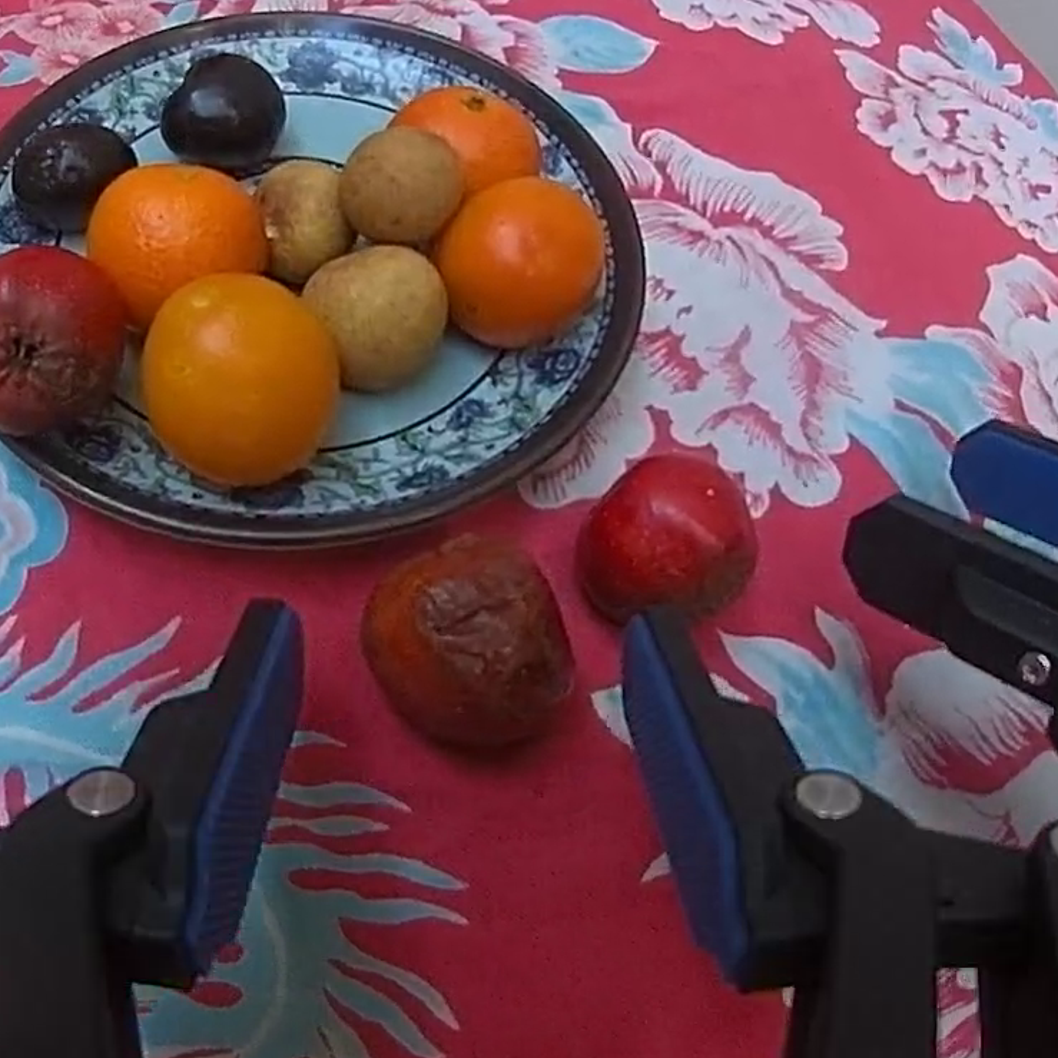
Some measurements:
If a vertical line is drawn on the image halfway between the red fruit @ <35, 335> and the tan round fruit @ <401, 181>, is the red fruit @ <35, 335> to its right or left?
left
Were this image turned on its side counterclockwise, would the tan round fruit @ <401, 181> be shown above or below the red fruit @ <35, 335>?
above
